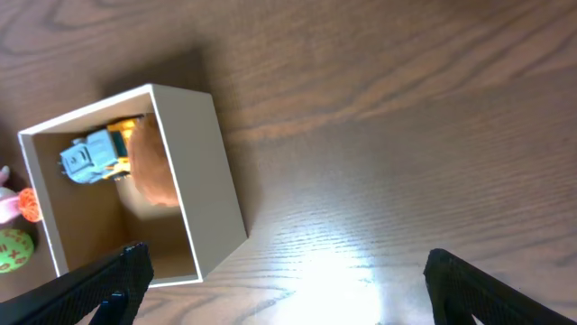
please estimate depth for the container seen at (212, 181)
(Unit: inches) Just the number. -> 12.9
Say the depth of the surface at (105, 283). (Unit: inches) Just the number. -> 2.9
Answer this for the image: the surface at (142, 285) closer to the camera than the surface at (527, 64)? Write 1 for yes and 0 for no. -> 1
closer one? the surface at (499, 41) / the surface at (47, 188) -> surface at (499, 41)
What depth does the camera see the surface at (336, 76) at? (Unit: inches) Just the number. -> 12.3
